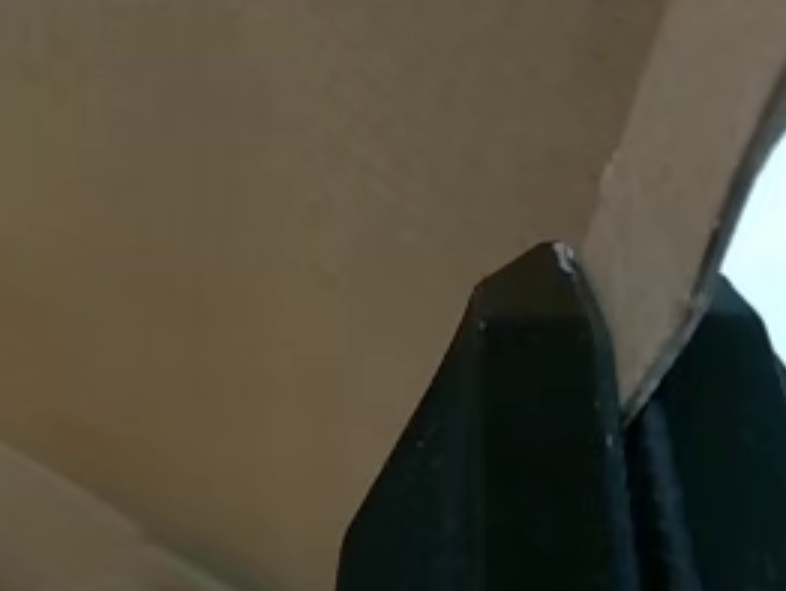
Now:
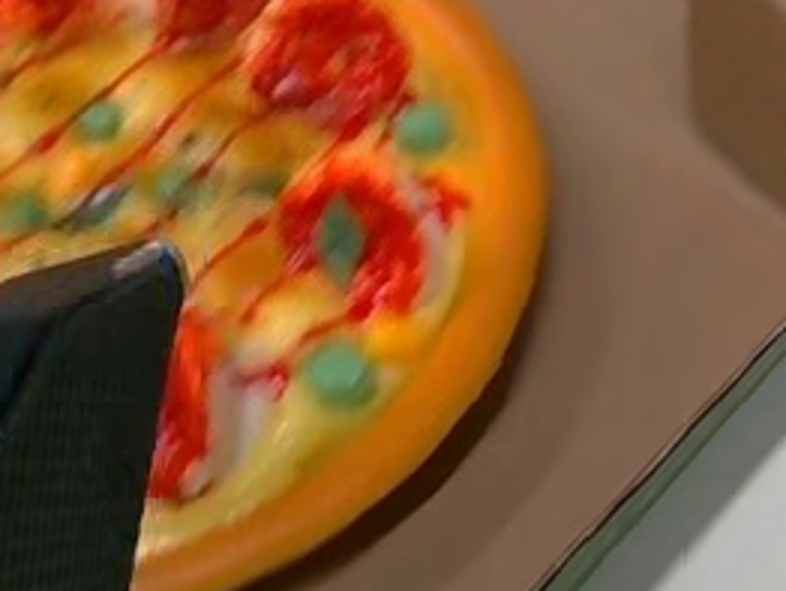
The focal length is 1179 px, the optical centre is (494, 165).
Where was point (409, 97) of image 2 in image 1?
out of view
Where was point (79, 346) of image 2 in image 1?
on the gripper
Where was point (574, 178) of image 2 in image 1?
out of view
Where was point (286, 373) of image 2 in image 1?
out of view
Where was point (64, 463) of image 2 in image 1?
on the gripper
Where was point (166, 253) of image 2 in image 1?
on the gripper
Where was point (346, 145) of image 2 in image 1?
out of view
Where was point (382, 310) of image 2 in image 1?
out of view
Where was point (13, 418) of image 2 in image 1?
on the gripper
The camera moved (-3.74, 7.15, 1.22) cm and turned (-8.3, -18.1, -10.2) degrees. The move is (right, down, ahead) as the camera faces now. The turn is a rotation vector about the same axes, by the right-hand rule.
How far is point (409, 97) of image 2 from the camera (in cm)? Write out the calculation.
Match in image 1: out of view, so can't triangulate
Depth ≈ 22.5 cm
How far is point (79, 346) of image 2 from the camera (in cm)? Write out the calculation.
Match in image 1: it moves with the camera, so can't triangulate
Depth ≈ 7.8 cm
